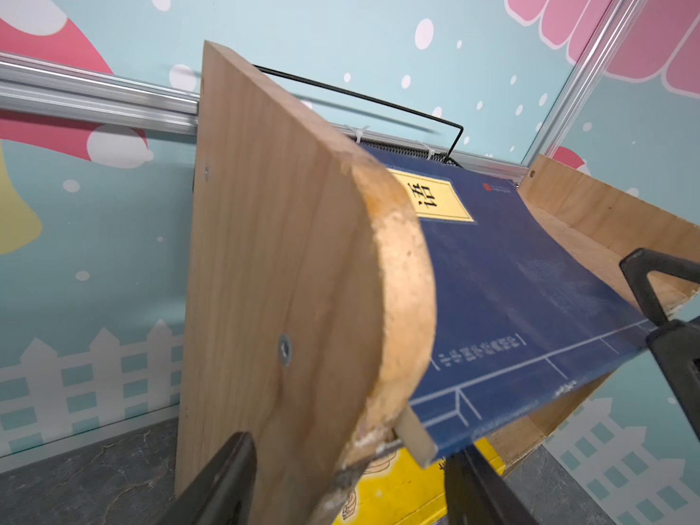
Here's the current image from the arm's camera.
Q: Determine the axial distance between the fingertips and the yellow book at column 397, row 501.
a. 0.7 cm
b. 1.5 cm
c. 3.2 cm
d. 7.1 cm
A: d
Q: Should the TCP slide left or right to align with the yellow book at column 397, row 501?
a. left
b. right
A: b
